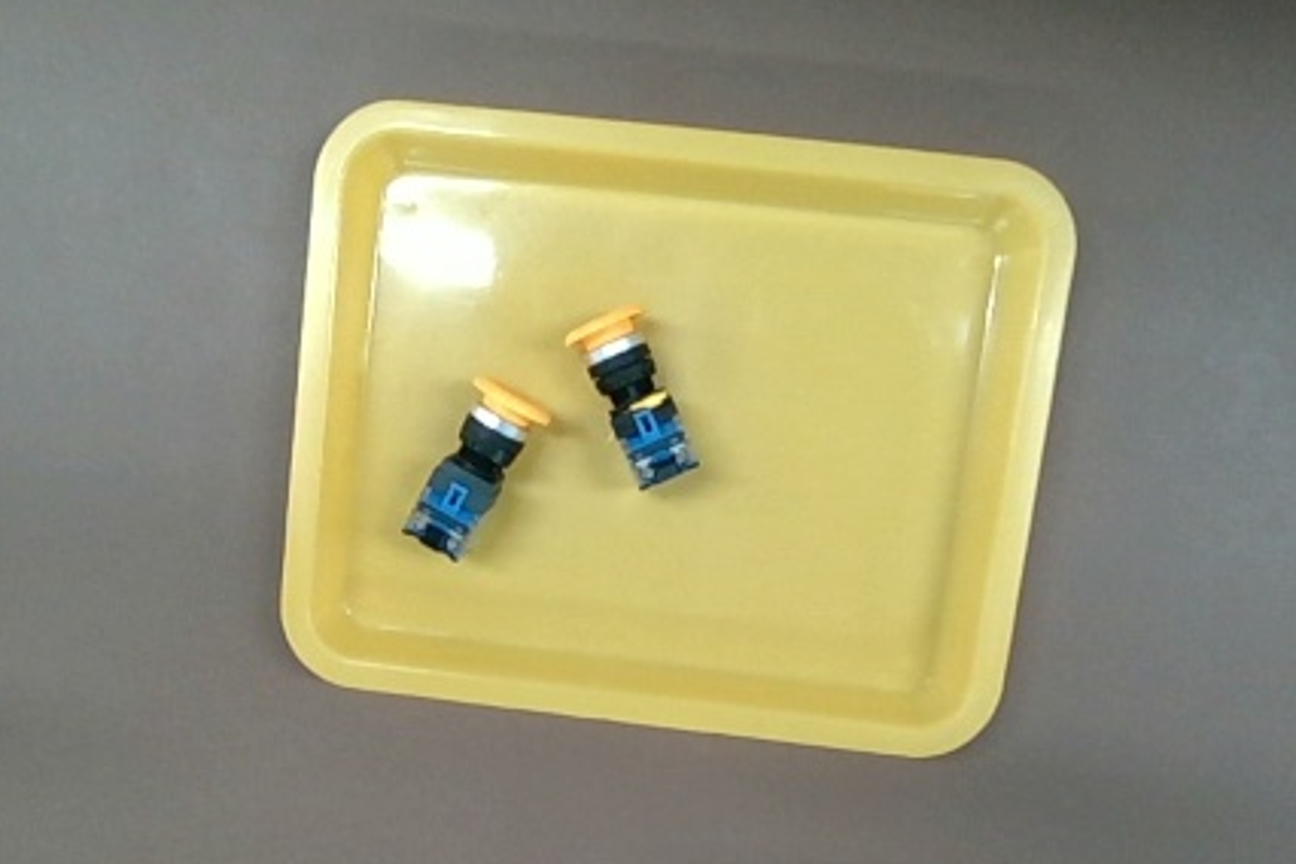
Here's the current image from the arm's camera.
(1) Hey, how wide's the yellow tray in inches?
Solution: 13.3
(2) I want to know how far the yellow tray is from the camera. Answer in inches.
Solution: 21.6
